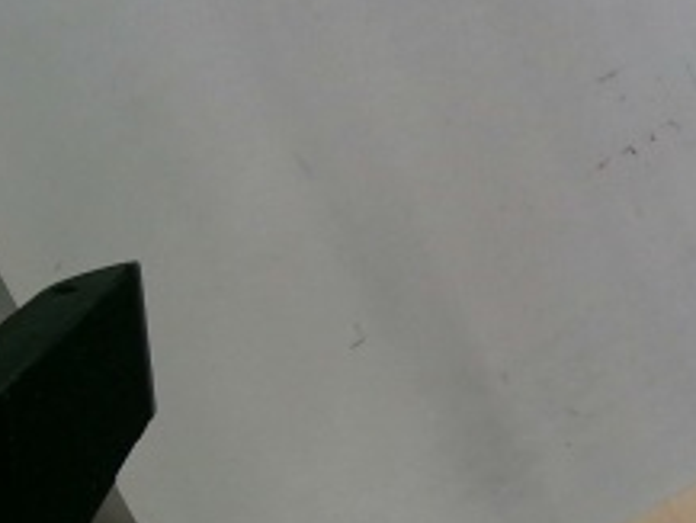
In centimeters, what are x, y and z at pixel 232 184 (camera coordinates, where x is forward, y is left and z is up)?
(24.9, 4.1, 2.7)

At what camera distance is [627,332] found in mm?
244

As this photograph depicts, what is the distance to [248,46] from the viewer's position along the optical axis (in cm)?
24.9

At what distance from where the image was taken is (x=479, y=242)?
0.246 meters

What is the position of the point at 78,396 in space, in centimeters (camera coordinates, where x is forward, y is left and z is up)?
(8.1, 3.1, -1.5)

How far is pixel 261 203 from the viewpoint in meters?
0.249

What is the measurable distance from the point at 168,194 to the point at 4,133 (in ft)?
0.205

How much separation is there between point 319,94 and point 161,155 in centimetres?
6.0

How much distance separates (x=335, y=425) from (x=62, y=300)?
17.3 centimetres

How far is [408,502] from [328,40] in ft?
0.547

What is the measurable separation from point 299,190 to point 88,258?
0.079 metres

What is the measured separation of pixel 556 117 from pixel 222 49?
12.1 centimetres

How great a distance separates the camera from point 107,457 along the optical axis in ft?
0.286

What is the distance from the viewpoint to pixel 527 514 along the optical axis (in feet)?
0.808

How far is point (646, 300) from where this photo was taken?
24.4 cm

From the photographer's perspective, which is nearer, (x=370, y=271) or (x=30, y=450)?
(x=30, y=450)

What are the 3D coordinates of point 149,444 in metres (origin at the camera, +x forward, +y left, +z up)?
(0.252, 0.070, -0.065)

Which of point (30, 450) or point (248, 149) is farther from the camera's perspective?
point (248, 149)

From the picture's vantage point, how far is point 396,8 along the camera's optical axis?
0.246m

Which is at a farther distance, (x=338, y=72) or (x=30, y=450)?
(x=338, y=72)

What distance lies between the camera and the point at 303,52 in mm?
248
